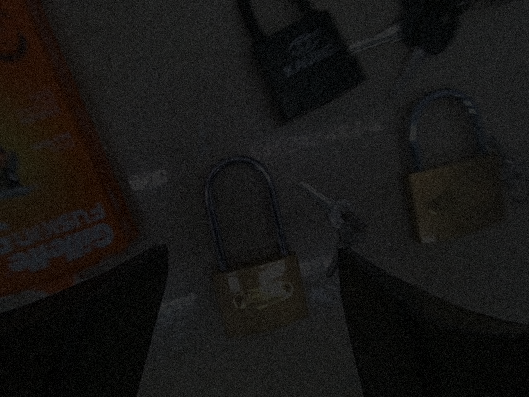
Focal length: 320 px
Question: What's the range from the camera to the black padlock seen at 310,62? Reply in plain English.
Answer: It's about 0.182 meters away.

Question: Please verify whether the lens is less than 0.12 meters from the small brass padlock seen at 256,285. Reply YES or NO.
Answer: NO

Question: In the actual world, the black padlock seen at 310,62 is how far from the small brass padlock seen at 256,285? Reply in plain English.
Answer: Around 0.138 meters.

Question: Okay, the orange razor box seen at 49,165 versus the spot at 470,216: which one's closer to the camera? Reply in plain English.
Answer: The orange razor box seen at 49,165 is the nearer one.

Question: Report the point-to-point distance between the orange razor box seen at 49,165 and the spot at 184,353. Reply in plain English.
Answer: About 0.146 meters.

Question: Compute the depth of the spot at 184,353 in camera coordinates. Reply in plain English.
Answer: Approximately 0.220 meters.

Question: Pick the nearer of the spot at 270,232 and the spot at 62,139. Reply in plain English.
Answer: Should be the spot at 62,139.

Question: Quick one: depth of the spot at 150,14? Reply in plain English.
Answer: Somewhere near 0.192 meters.

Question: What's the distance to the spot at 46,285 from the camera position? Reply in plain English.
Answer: About 0.186 meters from the camera.

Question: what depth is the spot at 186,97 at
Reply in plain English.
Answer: Maybe 0.200 meters.

